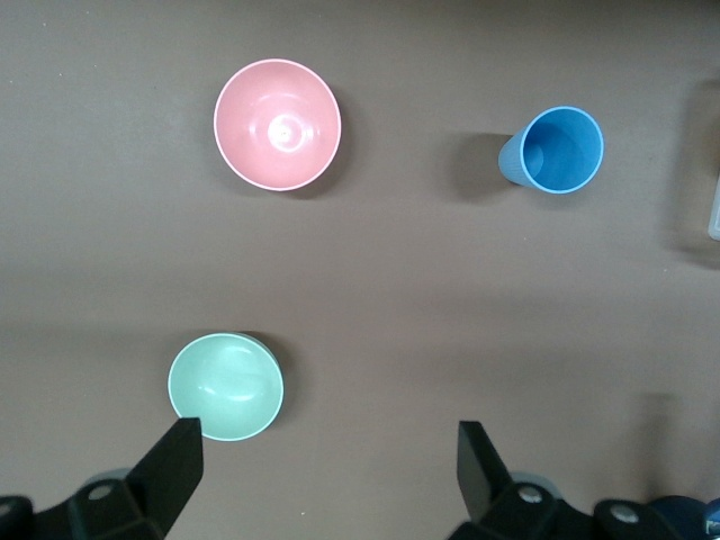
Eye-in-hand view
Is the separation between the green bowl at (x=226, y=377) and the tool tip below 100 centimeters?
Yes.
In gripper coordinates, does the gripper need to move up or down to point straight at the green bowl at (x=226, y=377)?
Down.
